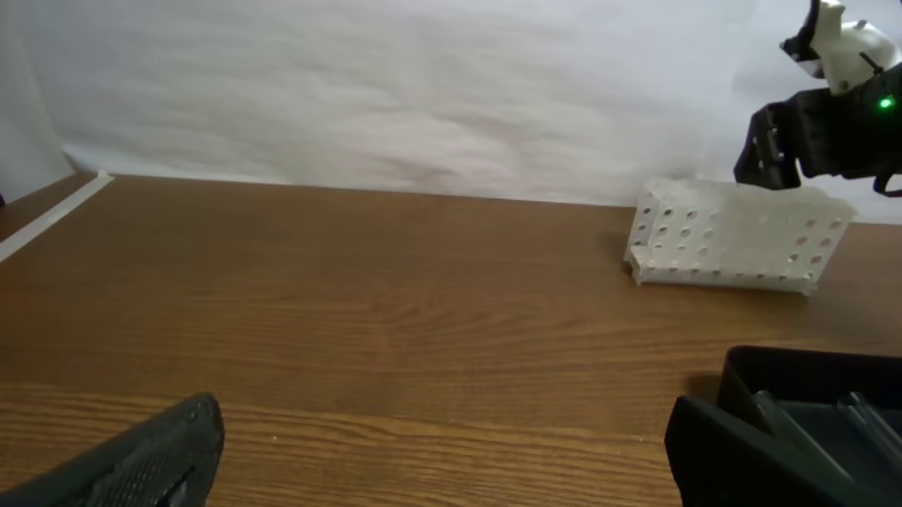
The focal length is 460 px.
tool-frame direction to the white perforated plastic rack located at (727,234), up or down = down
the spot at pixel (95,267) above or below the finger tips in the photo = above
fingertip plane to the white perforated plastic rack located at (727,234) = 34.6 centimeters
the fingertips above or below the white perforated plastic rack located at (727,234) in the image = below
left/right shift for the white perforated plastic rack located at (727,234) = 25.4 centimeters right
